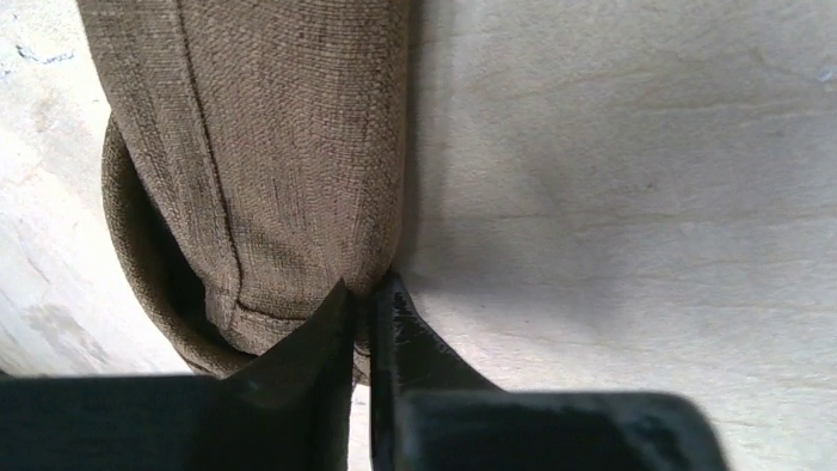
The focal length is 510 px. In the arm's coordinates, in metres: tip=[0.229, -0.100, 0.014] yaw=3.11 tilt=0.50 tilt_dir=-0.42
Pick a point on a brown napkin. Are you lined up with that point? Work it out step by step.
Brown napkin: pixel (242, 1)
Where the gripper would land: (384, 272)
Error right in the image ~ -0.024 m
Error up in the image ~ 0.079 m
Image right, in the arm's axes = (cos(yaw), sin(yaw)) = (cos(3.11), sin(3.11)) = (-1.000, 0.032)
Image up, in the arm's axes = (-sin(yaw), cos(yaw)) = (-0.032, -1.000)
Move = error right * image right + error up * image up = -0.024 * (-1.000, 0.032) + 0.079 * (-0.032, -1.000) = (0.021, -0.080) m
New position = tip + move = (0.229, -0.100) + (0.021, -0.080) = (0.250, -0.180) m
Distance to move = sqrt(0.021**2 + (-0.080)**2) = 0.083 m
Lined up (within 0.02 m)? 0.083 >= 0.02, so no
